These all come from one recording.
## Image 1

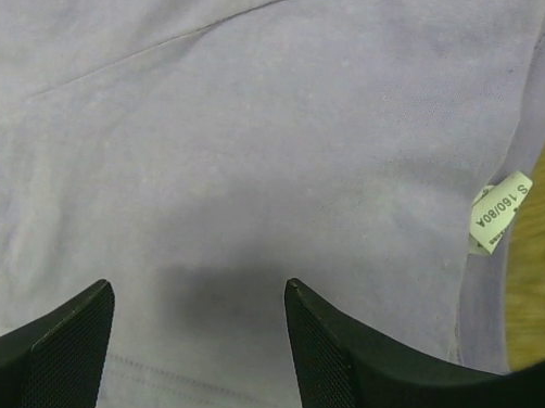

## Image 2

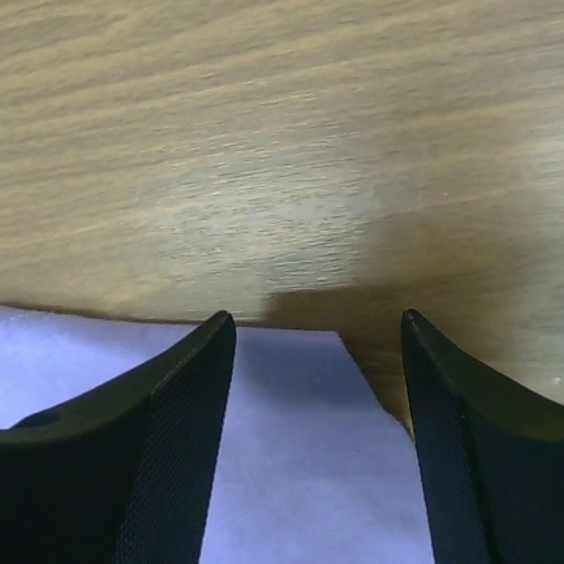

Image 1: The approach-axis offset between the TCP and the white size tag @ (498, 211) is 2 cm.
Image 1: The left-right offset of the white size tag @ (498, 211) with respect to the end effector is 11 cm to the right.
